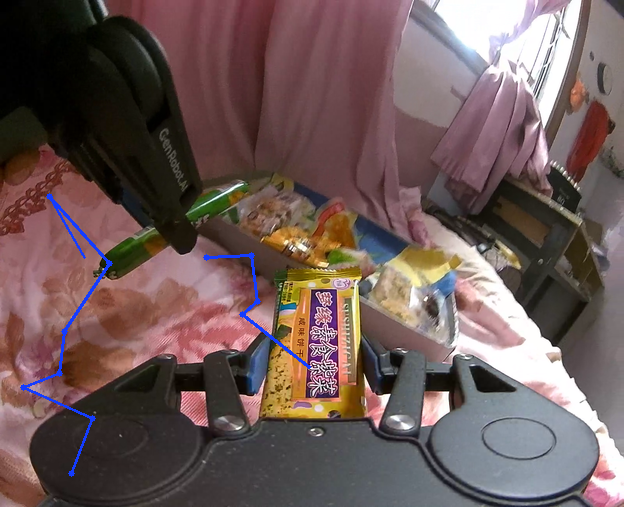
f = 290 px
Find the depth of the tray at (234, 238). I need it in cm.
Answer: Roughly 28.7 cm from the viewpoint.
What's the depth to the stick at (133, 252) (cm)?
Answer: Estimated at 14.4 cm.
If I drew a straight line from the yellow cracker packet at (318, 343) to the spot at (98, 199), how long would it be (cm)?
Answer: Estimated: 30.0 cm.
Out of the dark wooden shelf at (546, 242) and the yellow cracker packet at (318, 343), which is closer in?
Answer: The yellow cracker packet is closer.
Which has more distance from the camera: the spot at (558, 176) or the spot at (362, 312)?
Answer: The spot at (558, 176) sits farther back.
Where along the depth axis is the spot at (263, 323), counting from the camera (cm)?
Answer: 24.2 cm, roughly.
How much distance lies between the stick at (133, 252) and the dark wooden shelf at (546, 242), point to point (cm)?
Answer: The distance is about 88.7 cm.
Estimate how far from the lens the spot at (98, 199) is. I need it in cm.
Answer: Around 25.9 cm.
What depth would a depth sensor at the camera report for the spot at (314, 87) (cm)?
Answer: 51.1 cm from the camera.
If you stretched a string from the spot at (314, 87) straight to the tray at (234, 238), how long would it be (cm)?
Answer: Straight line: 41.2 cm.
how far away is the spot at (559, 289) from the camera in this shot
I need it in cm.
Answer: Approximately 133.3 cm.
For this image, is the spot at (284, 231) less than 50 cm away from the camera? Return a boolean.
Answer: true
